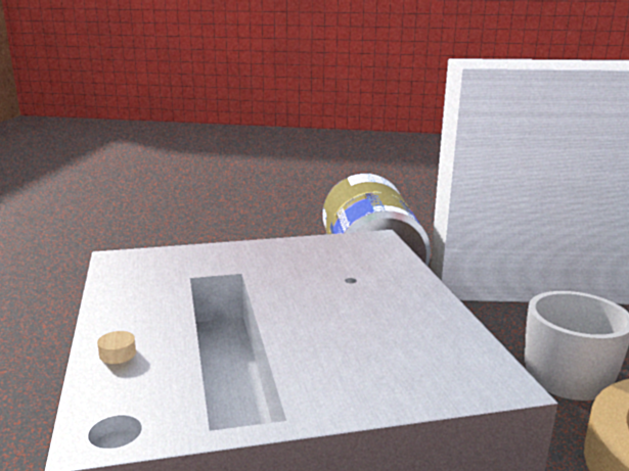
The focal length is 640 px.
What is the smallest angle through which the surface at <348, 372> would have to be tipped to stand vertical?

90 deg.

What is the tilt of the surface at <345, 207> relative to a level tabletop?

44 deg.

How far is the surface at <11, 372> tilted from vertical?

90 deg.

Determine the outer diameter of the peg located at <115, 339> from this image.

0.018m.

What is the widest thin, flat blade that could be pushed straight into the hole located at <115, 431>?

0.021m.

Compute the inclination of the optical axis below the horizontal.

22 deg.

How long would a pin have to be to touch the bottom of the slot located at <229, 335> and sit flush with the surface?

0.031m.

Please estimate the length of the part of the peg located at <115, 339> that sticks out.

0.008m.

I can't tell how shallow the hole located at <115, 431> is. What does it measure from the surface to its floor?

0.008m.

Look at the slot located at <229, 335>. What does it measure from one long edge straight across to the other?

0.032m.

